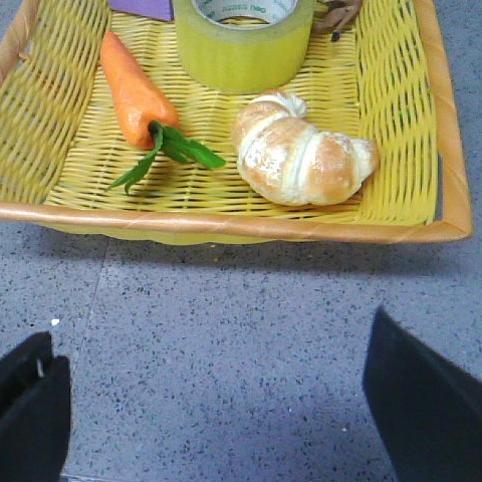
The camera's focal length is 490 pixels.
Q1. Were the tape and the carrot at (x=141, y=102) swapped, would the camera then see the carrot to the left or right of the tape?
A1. right

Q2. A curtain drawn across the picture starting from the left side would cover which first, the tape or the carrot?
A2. the carrot

